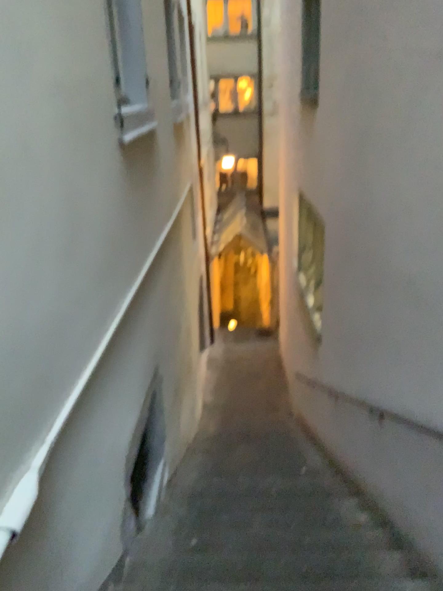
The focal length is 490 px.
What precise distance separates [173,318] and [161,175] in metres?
1.36

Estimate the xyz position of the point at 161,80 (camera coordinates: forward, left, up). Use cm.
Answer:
(477, 57, 203)

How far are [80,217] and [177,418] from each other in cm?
322

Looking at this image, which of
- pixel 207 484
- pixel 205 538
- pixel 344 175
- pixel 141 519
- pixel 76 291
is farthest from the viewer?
pixel 207 484

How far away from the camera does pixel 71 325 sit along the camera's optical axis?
2.09 meters

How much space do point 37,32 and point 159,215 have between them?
8.21 ft

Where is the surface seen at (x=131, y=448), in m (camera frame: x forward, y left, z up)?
(3.26, 0.59, -1.06)

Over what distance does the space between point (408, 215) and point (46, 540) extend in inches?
87.6

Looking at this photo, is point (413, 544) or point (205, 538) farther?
point (205, 538)

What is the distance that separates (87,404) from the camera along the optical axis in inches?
89.4

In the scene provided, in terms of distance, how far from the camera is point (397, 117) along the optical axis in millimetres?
2705

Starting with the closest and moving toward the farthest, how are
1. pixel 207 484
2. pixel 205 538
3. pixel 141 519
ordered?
pixel 205 538 → pixel 141 519 → pixel 207 484

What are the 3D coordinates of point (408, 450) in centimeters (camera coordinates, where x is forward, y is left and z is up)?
(270, -104, -89)

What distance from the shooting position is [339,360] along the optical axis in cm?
440

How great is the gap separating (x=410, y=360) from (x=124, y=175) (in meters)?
2.08

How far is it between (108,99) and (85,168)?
2.59 feet

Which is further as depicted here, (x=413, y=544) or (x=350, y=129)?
(x=350, y=129)

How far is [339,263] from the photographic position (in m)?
4.36

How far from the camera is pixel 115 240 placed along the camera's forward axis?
2893mm

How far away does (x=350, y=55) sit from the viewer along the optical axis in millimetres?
3703

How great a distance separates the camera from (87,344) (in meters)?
2.31

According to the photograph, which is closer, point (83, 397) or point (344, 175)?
point (83, 397)

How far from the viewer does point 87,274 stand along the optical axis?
2324 millimetres
